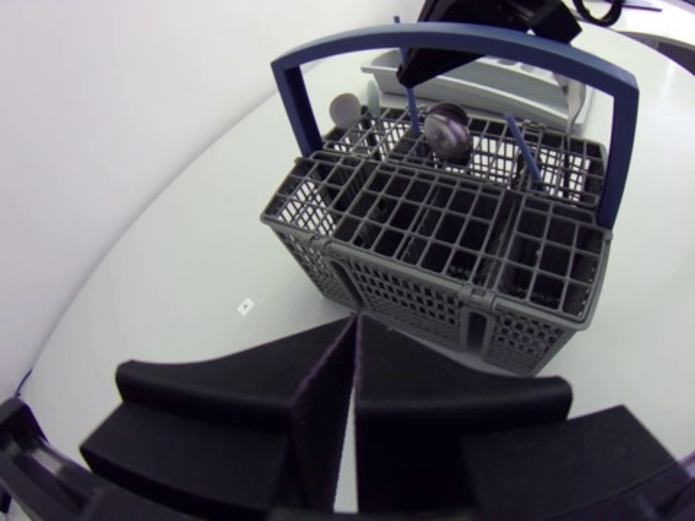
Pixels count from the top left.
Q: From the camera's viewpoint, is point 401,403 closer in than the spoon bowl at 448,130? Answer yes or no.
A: yes
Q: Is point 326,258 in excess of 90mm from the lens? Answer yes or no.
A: yes
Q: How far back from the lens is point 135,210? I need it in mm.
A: 541mm
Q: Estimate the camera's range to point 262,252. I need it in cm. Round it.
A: 38cm
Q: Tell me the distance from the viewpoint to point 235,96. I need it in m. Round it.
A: 0.60m
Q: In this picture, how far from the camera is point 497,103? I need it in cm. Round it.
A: 37cm
